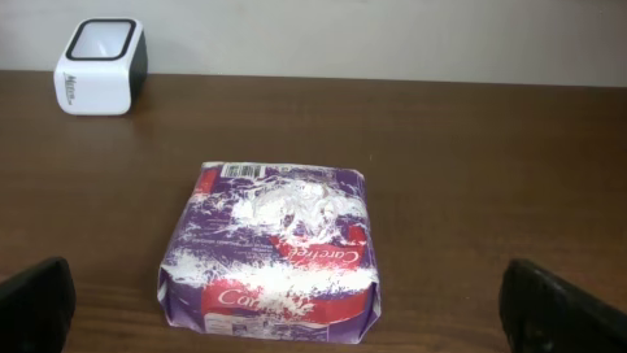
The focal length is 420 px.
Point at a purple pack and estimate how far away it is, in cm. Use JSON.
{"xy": [268, 277], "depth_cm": 24.0}
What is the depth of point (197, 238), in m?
0.259
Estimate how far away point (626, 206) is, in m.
0.382
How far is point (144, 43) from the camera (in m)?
0.581
